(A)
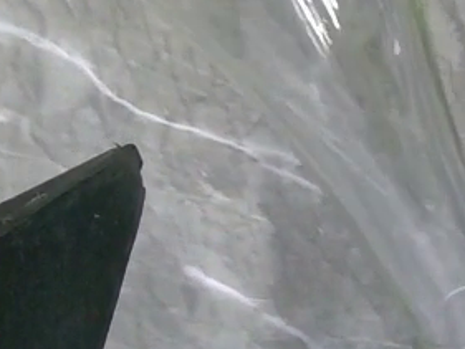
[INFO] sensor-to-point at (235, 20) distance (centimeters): 19.7
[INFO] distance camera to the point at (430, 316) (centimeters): 22.7
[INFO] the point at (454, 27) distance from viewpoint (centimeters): 19.0
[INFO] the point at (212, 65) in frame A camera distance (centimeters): 20.4
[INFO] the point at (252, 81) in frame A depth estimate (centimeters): 20.4
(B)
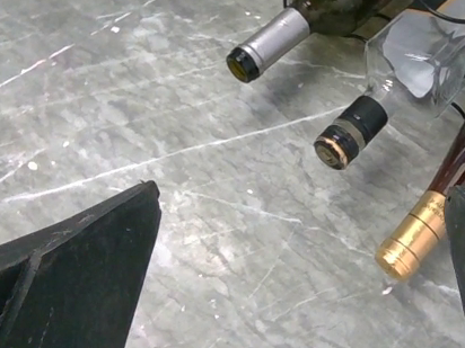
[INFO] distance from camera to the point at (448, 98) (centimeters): 35.6
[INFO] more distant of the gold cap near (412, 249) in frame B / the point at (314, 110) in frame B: point at (314, 110) in frame B
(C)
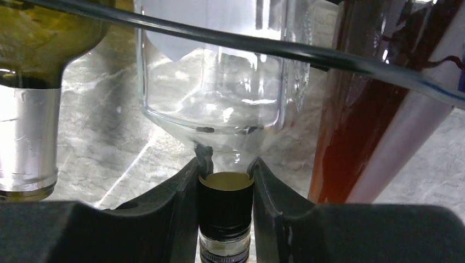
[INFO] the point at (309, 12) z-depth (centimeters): 14.6
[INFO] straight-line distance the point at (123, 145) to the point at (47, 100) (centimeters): 6.8
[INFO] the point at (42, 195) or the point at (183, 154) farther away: point at (183, 154)
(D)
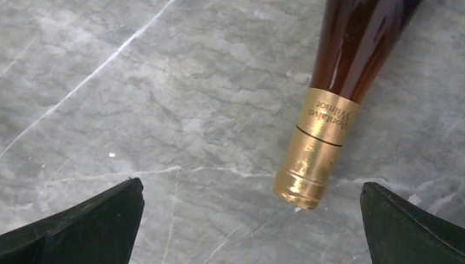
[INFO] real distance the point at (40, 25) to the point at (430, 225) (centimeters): 26.1
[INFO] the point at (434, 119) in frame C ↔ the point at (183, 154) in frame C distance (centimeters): 15.3
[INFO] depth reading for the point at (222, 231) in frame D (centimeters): 25.0
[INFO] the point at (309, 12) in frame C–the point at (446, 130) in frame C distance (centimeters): 12.6
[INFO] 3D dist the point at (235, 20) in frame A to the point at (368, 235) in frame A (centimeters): 7.6
